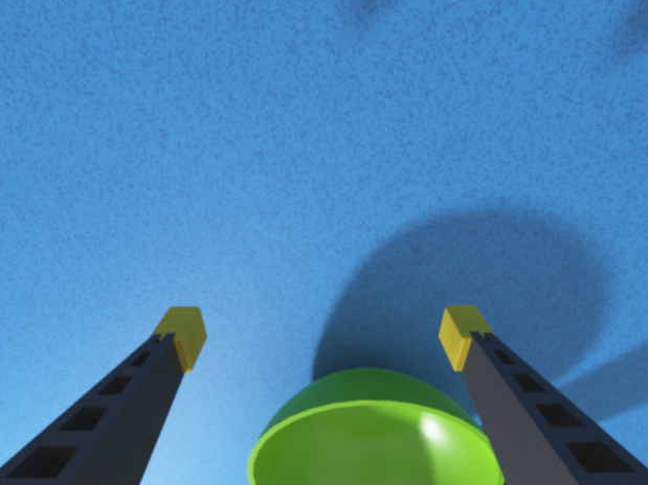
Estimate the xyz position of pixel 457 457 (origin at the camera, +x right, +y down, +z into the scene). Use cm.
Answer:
(7.8, 12.5, 17.7)

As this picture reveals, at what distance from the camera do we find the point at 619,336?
16.2 centimetres

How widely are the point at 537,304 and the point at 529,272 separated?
0.022m

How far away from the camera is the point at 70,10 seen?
0.110 metres

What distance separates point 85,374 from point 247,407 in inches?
4.21

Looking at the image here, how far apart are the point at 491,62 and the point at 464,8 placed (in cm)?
2.1

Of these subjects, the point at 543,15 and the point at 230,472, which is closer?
the point at 543,15

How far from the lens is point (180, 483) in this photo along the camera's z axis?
0.253m

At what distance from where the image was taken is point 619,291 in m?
0.150

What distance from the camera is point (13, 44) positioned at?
0.116m

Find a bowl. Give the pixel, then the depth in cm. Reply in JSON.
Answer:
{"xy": [372, 439], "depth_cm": 20.6}

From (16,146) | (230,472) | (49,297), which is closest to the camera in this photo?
(16,146)

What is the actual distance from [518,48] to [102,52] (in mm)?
155

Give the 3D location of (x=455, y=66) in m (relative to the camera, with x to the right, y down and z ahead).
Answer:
(0.049, -0.066, 0.111)

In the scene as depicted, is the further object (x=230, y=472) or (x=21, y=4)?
(x=230, y=472)

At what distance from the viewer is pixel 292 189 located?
0.136 metres

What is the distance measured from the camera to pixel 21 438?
0.235 metres

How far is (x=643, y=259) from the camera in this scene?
0.465 ft
